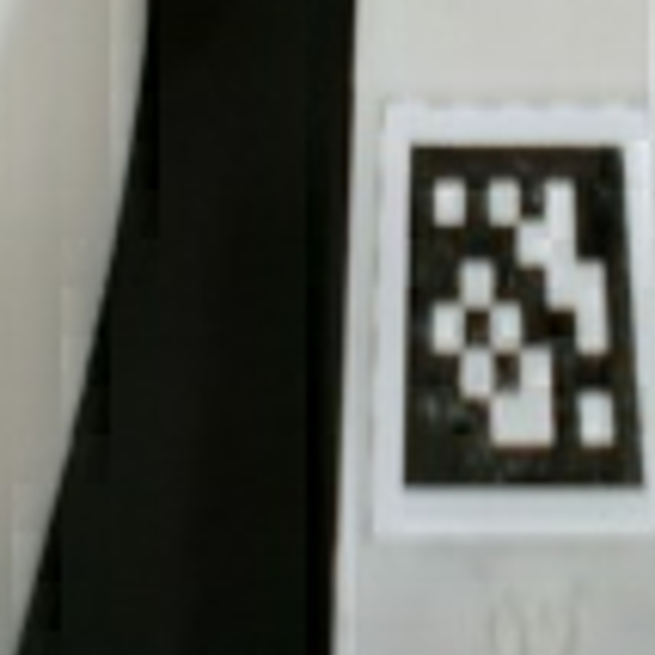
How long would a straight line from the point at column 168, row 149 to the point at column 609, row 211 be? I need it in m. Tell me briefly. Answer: Around 0.067 metres, point to point.
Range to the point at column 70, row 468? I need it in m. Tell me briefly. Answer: The point at column 70, row 468 sits about 0.118 metres away.
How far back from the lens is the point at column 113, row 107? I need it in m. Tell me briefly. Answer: It's roughly 0.121 metres from the lens.
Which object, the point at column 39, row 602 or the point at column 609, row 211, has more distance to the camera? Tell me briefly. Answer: Farther: the point at column 39, row 602
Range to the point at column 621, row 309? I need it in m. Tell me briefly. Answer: About 0.078 metres from the camera.
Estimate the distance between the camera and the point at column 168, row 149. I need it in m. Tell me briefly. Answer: Close to 0.129 metres.
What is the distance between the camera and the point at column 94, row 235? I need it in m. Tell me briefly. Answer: Estimated at 0.120 metres.
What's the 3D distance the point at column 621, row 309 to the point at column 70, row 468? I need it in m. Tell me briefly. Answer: I'd say 0.068 metres.
